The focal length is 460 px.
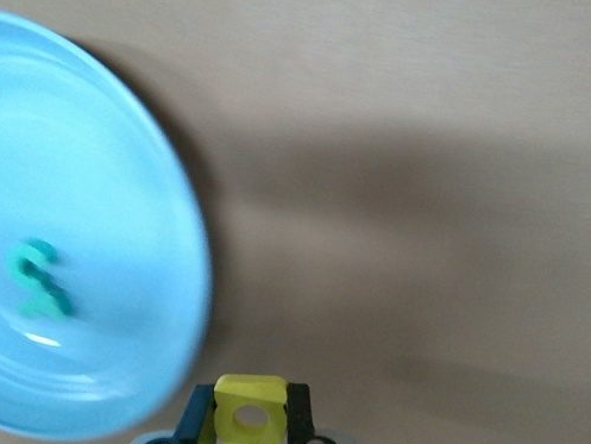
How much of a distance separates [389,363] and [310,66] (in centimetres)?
12.9

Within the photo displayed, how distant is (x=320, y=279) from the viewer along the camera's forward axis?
197 mm

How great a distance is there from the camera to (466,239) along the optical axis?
182 millimetres

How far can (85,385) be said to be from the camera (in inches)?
8.83

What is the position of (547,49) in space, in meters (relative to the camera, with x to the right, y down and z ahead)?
(0.086, -0.059, 0.161)

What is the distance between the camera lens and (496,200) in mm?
177

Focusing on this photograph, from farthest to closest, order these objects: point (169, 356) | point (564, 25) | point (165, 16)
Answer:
point (169, 356) > point (165, 16) > point (564, 25)

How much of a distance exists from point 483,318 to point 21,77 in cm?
21.8

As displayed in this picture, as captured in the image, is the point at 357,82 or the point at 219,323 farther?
the point at 219,323

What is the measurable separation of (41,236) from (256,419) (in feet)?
0.453

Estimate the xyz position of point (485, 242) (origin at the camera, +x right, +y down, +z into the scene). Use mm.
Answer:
(74, 8, 181)

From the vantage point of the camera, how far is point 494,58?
16.4 centimetres

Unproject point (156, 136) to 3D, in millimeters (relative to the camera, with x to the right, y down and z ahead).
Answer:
(-51, -31, 168)

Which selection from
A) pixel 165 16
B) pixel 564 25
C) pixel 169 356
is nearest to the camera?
pixel 564 25

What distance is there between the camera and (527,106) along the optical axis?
0.546ft

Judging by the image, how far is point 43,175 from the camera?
0.205 metres

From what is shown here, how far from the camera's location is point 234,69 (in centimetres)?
18.1

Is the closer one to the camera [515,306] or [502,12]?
[502,12]

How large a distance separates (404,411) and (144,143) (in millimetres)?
163

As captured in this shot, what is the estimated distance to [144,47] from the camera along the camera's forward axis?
18.5 cm

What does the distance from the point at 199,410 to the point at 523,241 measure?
0.133 meters

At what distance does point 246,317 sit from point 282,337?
0.73 inches
